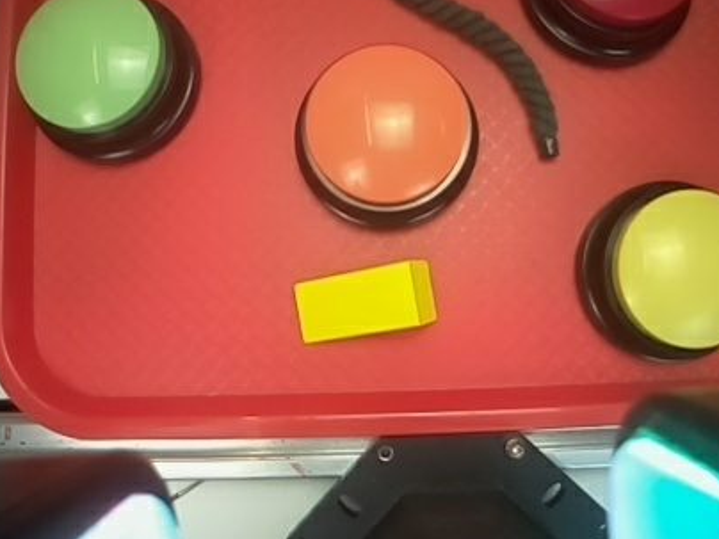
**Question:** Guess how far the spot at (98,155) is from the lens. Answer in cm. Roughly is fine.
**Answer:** 29

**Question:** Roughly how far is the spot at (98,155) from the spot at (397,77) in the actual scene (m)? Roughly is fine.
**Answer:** 0.15

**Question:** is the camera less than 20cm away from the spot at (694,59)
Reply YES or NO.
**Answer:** NO

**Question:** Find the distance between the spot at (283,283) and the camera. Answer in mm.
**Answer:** 291

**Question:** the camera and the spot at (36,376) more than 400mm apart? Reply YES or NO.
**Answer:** NO

